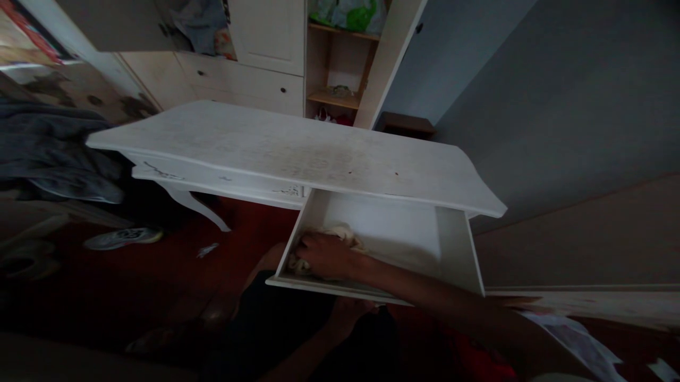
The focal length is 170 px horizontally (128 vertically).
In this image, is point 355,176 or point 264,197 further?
point 264,197

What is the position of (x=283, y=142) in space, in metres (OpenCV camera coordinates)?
(-0.149, -0.182, 0.461)

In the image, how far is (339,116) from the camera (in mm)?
1572

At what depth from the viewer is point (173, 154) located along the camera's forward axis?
381 mm

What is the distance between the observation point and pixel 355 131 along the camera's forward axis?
0.573 metres

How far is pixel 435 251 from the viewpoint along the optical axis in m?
0.423

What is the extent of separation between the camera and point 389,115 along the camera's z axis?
5.504 ft

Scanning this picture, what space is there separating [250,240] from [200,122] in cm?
80.7

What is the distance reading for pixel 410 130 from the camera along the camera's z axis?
1565 millimetres

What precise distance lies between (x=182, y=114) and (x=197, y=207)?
1.437 feet

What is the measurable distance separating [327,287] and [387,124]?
176.1 centimetres

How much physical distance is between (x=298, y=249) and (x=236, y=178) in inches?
10.92

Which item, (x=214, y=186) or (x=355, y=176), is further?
(x=214, y=186)

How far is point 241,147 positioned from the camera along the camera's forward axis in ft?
1.370

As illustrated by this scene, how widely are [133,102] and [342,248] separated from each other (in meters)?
2.498

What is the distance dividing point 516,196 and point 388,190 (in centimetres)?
78.2

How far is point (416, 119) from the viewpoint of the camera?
66.46 inches

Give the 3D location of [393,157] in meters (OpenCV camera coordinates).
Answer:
(0.165, -0.135, 0.484)

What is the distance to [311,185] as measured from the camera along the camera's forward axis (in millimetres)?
363

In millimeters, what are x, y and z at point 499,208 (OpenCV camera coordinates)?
(385, 53, 391)
